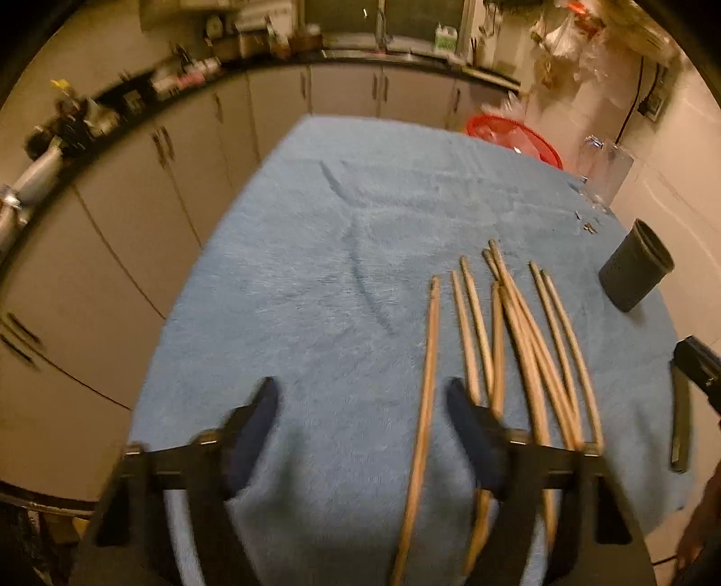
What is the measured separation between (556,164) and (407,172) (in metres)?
0.71

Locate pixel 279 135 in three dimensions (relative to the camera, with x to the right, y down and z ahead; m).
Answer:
(-0.469, -1.009, 1.334)

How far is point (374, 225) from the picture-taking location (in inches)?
10.36

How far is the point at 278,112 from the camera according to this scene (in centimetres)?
119.9

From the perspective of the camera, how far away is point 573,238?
11.75 inches

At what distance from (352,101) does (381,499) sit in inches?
61.14

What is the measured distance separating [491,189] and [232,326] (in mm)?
364

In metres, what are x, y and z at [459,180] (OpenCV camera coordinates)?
(0.138, -0.179, 0.337)

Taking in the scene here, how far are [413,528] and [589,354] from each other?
8.76 inches

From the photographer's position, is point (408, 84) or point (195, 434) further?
point (408, 84)

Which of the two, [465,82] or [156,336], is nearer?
[156,336]

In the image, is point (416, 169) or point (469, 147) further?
point (469, 147)

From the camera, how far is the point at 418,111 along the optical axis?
3.724 ft

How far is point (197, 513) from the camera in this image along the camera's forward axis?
4.4 cm

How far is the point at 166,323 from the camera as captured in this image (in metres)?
0.19

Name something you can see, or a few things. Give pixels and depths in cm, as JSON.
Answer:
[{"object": "blue towel", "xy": [342, 252], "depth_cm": 23.9}]

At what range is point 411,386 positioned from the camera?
178 millimetres

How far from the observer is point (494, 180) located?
352 mm
